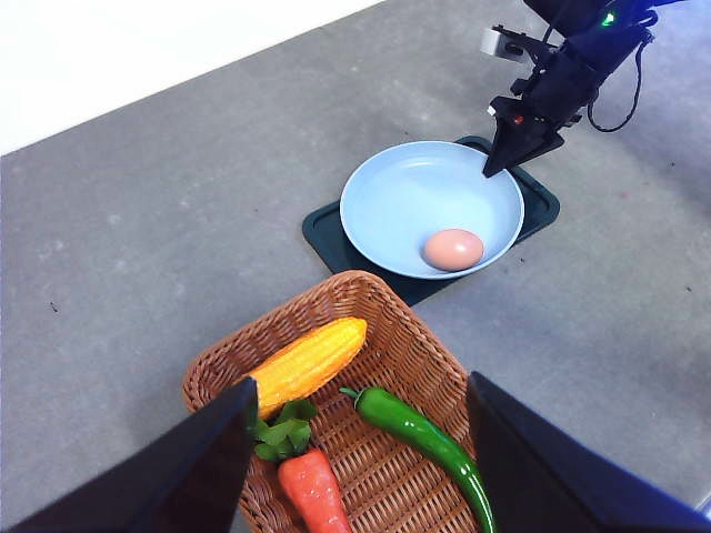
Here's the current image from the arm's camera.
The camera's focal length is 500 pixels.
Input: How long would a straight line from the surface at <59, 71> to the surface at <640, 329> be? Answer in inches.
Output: 29.9
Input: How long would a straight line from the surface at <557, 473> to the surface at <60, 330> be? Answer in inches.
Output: 22.4
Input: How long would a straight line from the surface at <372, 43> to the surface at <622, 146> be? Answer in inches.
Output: 16.3
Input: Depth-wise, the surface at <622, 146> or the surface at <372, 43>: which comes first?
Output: surface at <622, 146>
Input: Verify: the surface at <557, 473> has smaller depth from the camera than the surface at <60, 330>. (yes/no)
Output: Yes.
